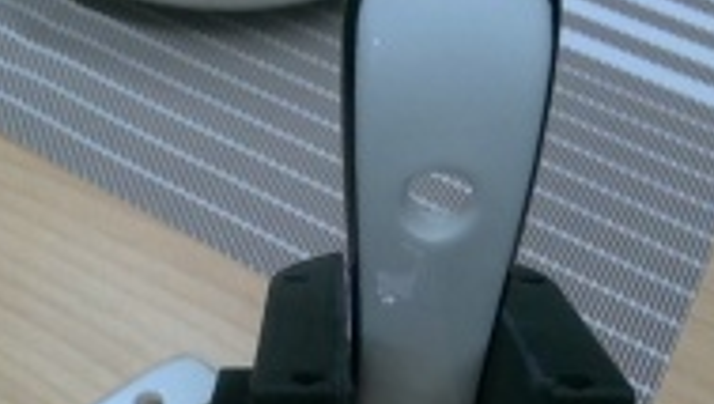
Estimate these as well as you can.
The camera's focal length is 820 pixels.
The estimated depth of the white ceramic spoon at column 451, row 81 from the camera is 8.2 centimeters.
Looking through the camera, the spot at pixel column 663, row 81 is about 30.4 centimeters away.
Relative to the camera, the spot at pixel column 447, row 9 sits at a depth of 8.0 centimeters.
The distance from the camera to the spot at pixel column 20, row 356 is 20.0 centimeters.
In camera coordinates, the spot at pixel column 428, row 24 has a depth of 8.0 centimeters.
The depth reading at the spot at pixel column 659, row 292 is 23.7 centimeters.
